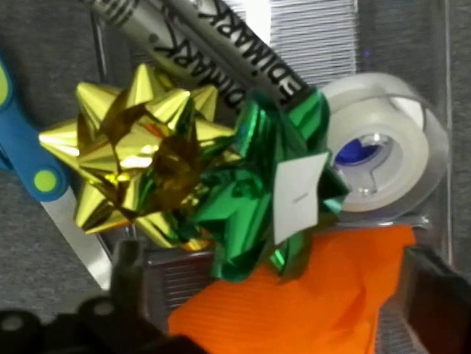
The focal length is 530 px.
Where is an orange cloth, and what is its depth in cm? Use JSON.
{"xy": [288, 331], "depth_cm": 19.9}
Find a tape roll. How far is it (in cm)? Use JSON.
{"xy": [385, 124], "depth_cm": 19.3}
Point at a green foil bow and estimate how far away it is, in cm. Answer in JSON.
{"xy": [279, 137], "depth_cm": 15.9}
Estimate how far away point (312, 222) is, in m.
0.174
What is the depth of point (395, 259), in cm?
18.8
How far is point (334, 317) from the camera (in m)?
0.198
